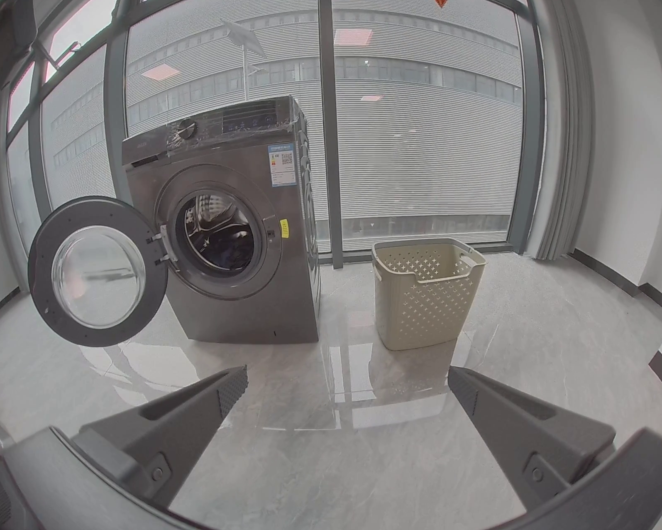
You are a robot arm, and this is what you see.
Question: Checking: how far is the basket at pixel <426, 291> from my camera right now? Reply in plain English.
Answer: About 63.3 centimeters from the camera.

Question: From where this photo was taken, how far away is the spot at <501, 115>? Reply in plain English.
Answer: I'd say 103.7 centimeters.

Question: The machine at pixel <226, 224> — depth? Reply in plain English.
Answer: Its depth is about 74.2 centimeters.

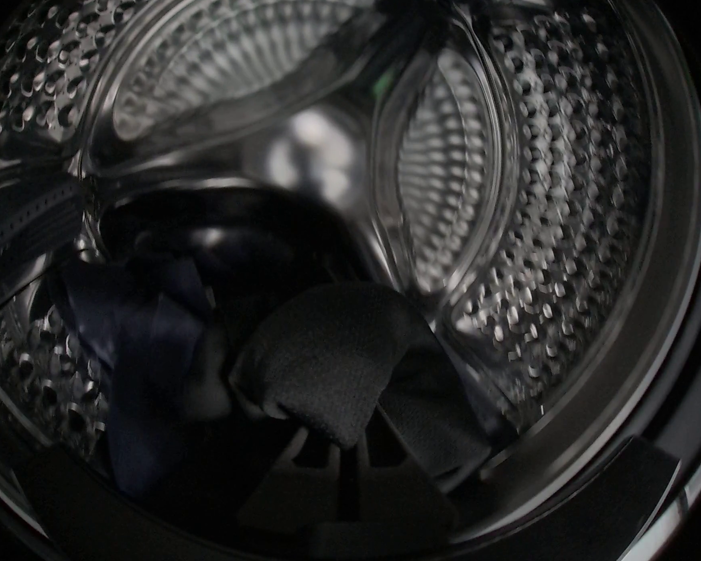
Question: Checking: how far is the spot at <192, 249> from my camera right now? Reply in plain English.
Answer: About 17.1 centimeters from the camera.

Question: From where this photo was taken, how far away is the spot at <337, 100>? Reply in plain English.
Answer: I'd say 12.8 centimeters.

Question: The spot at <494, 295> — depth? Reply in plain English.
Answer: Its depth is about 21.8 centimeters.

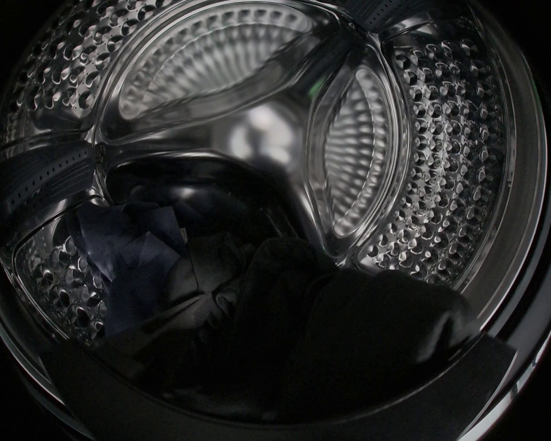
Question: Checking: how far is the spot at <407, 198> from my camera right now? Reply in plain English.
Answer: About 19.3 centimeters from the camera.

Question: From where this photo was taken, how far away is the spot at <298, 96>? Reply in plain English.
Answer: I'd say 13.2 centimeters.

Question: The spot at <344, 89> — depth? Reply in plain English.
Answer: Its depth is about 14.3 centimeters.

